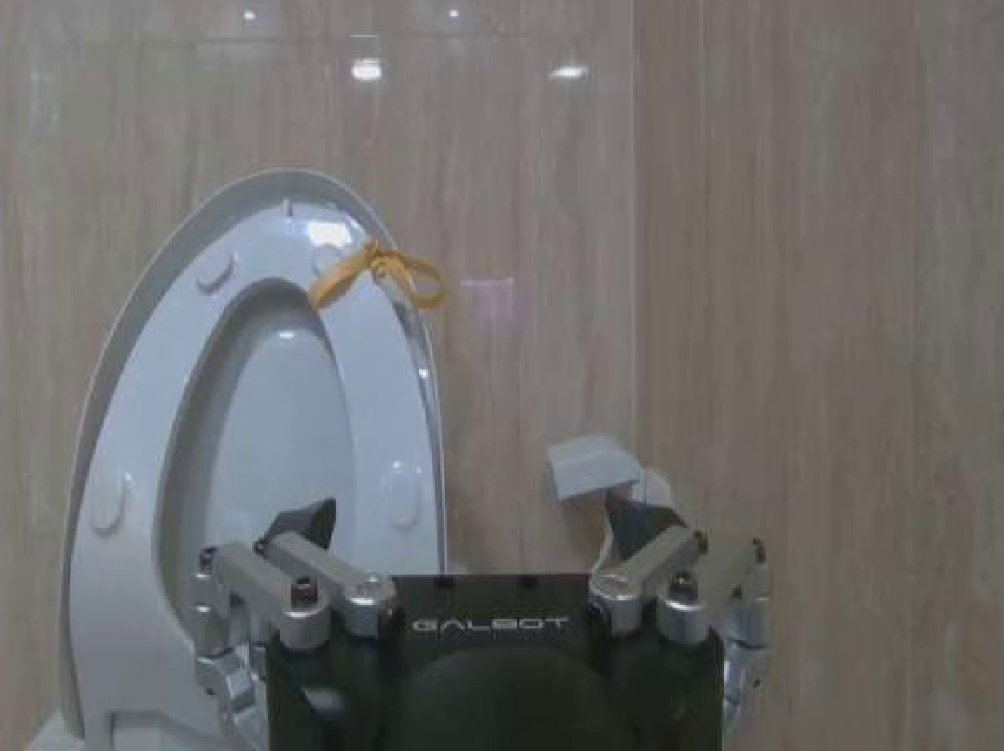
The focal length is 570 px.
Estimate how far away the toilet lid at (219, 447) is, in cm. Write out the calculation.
Real size ≈ 38.0 cm
Edge pixels: (77, 452), (439, 440)
Apparent size = √((439 − 77)² + (452 − 440)²) = 362 px
Depth = focal length × real size ÷ apparent size = 570 × 38.0 ÷ 362 = 59.8 cm
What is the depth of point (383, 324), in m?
0.606
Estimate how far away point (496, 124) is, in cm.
89.3
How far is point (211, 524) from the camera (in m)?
0.612
